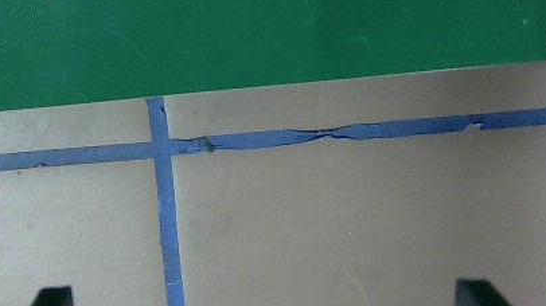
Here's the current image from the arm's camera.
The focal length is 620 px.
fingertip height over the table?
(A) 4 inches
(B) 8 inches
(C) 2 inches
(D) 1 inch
(B) 8 inches
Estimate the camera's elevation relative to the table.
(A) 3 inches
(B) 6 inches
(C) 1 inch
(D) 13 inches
(D) 13 inches
